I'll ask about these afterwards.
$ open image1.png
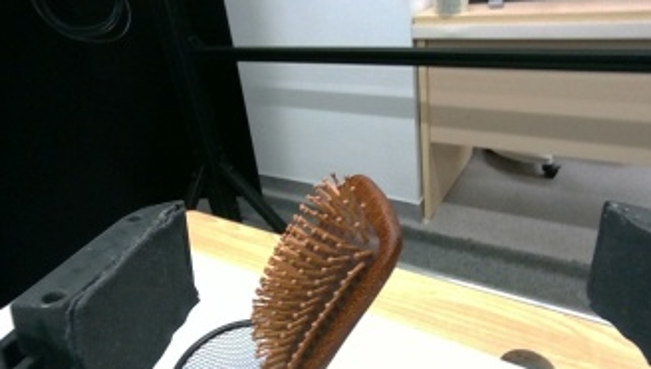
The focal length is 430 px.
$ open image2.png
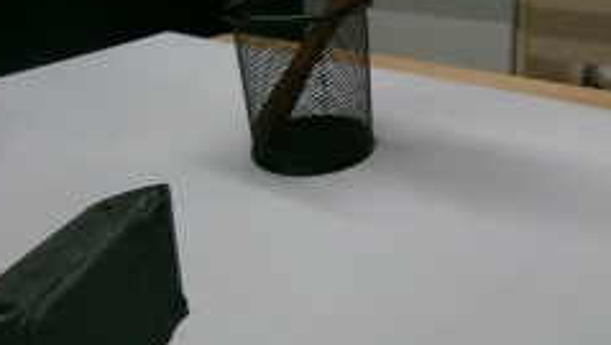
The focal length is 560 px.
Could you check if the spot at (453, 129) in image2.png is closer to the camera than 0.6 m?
Yes.
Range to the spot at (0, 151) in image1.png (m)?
Roughly 1.24 m.
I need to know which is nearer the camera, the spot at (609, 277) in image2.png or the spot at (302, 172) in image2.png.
The spot at (609, 277) in image2.png.
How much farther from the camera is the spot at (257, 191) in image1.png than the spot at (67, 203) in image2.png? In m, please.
1.24 m.
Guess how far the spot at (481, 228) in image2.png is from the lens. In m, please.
Roughly 0.27 m.
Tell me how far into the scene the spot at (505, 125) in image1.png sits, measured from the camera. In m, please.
Roughly 1.30 m.
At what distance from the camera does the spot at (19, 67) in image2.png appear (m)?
Roughly 1.45 m.
